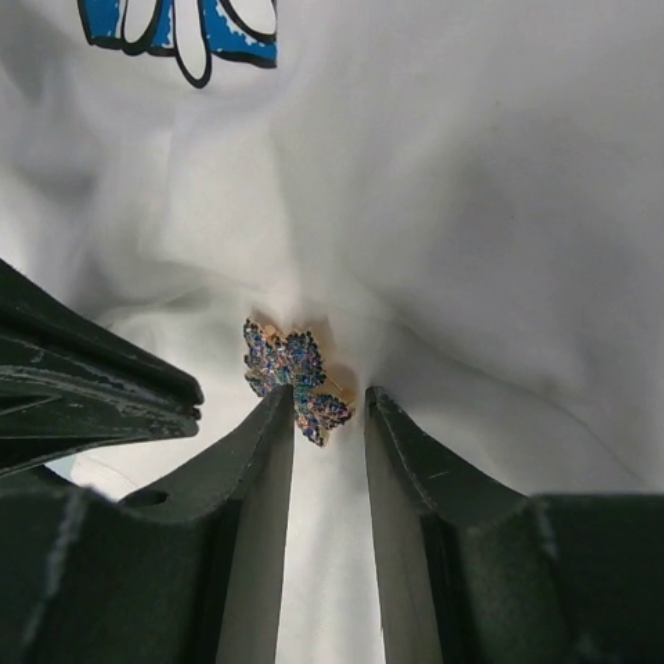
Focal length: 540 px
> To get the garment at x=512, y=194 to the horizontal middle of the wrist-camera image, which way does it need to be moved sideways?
Left.
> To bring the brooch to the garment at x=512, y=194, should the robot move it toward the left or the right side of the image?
Right.
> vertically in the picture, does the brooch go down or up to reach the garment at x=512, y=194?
Up.
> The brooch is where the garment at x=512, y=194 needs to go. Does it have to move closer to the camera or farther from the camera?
Farther.
